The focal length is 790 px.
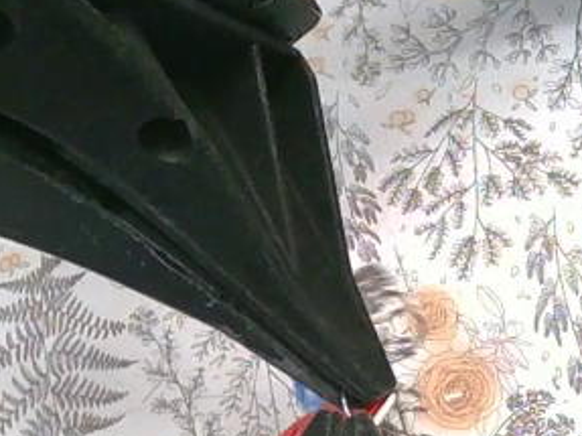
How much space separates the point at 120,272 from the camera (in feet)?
0.482

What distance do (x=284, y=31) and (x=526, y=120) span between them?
0.289 metres

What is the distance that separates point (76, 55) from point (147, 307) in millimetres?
342

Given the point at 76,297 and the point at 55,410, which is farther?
the point at 76,297

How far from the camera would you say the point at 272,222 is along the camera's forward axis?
15.7 centimetres

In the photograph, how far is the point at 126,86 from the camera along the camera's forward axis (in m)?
0.121

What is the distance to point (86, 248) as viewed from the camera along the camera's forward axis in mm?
143

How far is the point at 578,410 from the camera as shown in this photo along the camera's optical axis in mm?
357

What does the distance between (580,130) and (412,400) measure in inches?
6.79

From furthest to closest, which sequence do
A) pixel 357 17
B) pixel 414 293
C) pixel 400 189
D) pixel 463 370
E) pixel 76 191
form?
pixel 357 17, pixel 400 189, pixel 414 293, pixel 463 370, pixel 76 191

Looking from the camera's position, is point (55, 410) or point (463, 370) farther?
point (55, 410)

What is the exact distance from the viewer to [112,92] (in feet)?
0.397

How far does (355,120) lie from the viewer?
464 mm

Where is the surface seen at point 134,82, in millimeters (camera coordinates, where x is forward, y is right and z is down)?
(121, -22, -19)

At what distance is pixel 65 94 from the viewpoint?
0.391 feet

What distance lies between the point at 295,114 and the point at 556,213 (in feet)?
0.873

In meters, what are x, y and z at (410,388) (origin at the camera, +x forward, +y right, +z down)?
(0.384, 0.060, 0.085)

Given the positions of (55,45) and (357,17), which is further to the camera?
(357,17)

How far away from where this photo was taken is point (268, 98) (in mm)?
174

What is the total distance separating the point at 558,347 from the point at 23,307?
30.2cm

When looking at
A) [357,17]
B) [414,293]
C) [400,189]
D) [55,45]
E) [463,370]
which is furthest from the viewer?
[357,17]

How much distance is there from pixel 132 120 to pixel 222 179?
0.061 ft

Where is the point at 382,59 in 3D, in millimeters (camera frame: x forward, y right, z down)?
(478, 54, -92)
